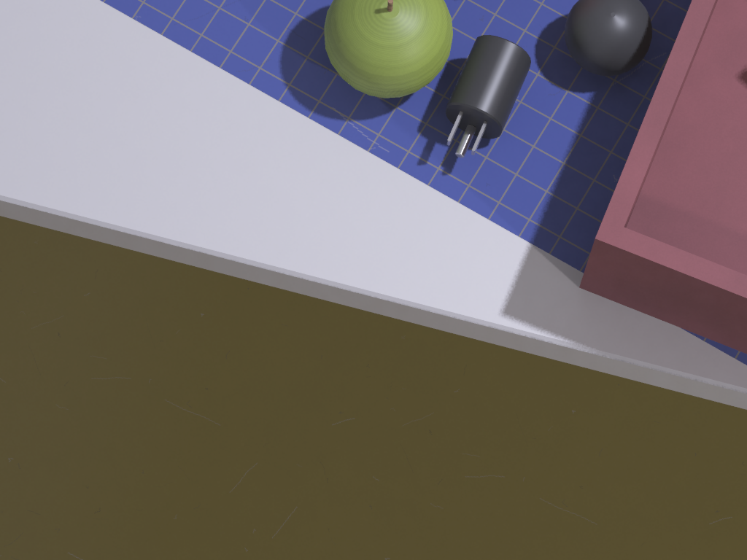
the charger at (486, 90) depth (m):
1.2
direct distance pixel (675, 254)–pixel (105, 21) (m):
0.3
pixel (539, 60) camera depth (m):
1.3
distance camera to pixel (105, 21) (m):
1.3
